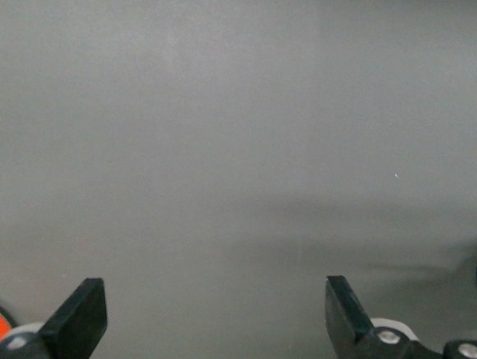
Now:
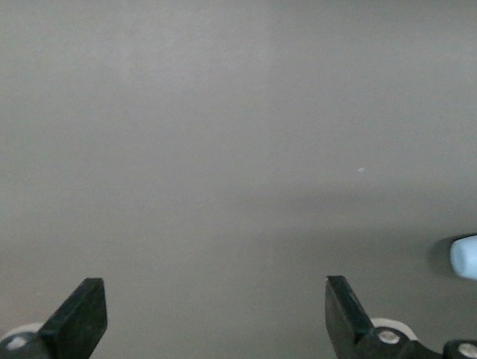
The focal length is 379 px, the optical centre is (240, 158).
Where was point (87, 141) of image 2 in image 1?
[126, 127]
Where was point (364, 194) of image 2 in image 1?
[398, 200]
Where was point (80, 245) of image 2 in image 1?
[110, 230]
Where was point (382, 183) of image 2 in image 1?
[417, 190]
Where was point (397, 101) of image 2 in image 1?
[439, 110]
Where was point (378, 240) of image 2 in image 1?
[408, 246]
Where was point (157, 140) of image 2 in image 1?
[196, 131]
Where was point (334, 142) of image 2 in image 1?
[373, 146]
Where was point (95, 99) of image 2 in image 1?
[138, 85]
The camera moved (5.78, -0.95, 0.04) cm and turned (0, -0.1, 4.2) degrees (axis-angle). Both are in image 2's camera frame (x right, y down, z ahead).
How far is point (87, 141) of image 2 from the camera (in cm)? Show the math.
In image 1: (126, 127)
Lens distortion: small
Without the rotation = (126, 127) rotated by (0, 0.1, -4.2) degrees = (125, 135)
Parallax in x = 125 - 87 = 38 px
Pixels from centre = 125 - 240 = -115 px
Depth = (focal length * move right - pixels from centre * move ahead) / parallax = (379 * 5.78 - (-115) * 0.04) / 38 = (2190.62 - (-4.6)) / 38 = 2195.22 / 38 = 57.8 cm
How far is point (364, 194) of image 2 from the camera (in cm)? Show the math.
In image 1: (398, 200)
Lens distortion: small
Without the rotation = (398, 200) rotated by (0, 0.1, -4.2) degrees = (401, 188)
Parallax in x = 401 - 364 = 37 px
Pixels from centre = 401 - 240 = 161 px
Depth = (focal length * move right - pixels from centre * move ahead) / parallax = (379 * 5.78 - 161 * 0.04) / 37 = (2190.62 - 6.44) / 37 = 2184.18 / 37 = 59.0 cm
